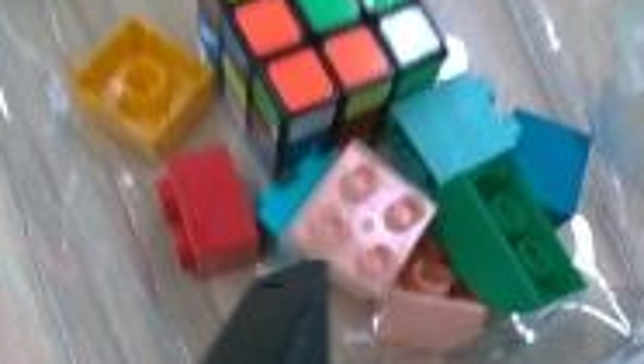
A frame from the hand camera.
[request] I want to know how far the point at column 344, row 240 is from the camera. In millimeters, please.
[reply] about 221mm
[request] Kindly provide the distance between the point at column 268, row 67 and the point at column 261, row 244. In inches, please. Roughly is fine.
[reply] about 2in
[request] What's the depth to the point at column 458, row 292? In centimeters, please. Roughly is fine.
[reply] about 23cm
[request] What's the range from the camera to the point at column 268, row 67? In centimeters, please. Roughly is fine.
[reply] about 22cm
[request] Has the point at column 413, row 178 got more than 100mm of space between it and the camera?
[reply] yes
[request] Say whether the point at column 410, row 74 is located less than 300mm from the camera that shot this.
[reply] yes
